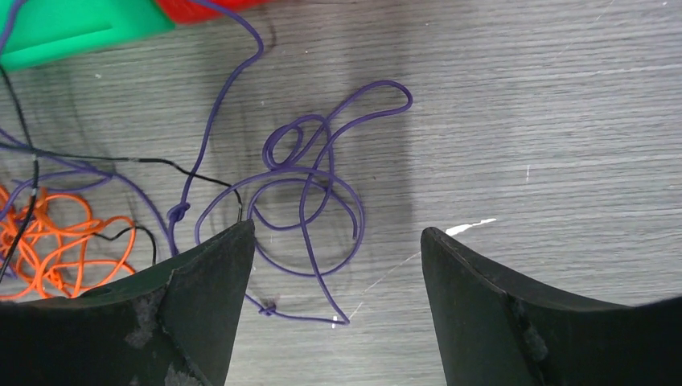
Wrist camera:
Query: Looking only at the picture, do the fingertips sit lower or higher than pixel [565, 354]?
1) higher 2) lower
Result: 1
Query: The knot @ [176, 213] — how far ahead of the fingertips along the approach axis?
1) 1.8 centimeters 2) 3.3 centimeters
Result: 1
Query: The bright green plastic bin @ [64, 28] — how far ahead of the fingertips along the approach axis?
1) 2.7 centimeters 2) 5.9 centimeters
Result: 1
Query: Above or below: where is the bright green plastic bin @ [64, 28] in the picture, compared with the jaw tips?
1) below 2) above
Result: 2
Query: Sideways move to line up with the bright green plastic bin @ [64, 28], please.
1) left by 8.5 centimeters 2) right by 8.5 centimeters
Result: 1
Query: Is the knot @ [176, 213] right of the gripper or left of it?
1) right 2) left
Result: 2
